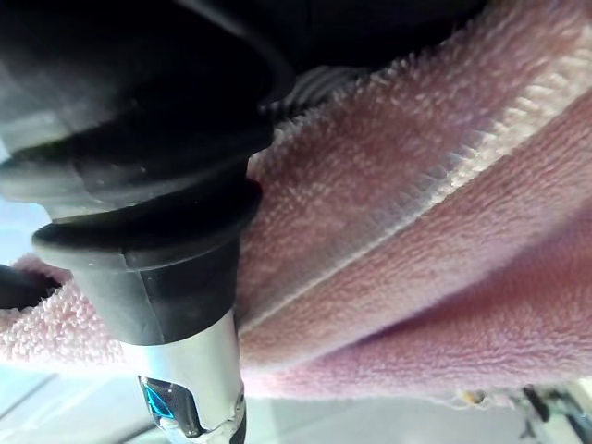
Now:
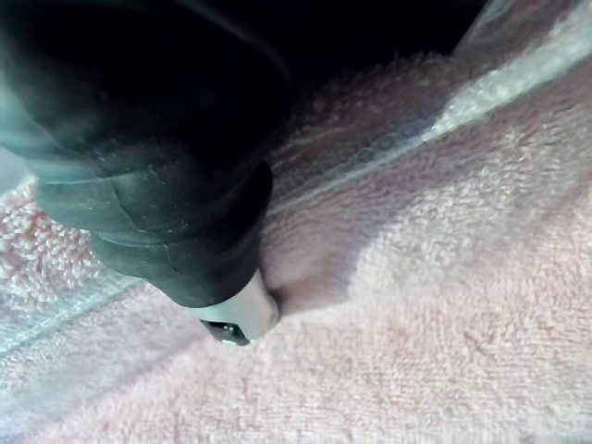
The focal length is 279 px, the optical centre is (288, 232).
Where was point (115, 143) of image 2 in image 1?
on the gripper
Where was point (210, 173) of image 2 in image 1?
moved
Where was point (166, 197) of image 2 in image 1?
moved
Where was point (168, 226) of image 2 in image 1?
moved
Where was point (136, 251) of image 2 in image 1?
moved
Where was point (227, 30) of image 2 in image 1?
on the gripper
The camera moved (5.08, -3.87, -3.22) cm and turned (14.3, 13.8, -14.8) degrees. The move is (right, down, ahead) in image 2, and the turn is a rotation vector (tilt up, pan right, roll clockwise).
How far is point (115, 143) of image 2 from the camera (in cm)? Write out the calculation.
Same point in image 1: it moves with the camera, so can't triangulate
Depth ~ 4.7 cm
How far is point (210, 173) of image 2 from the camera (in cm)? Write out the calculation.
Same point in image 1: it moved, so can't triangulate
Depth ~ 5.7 cm
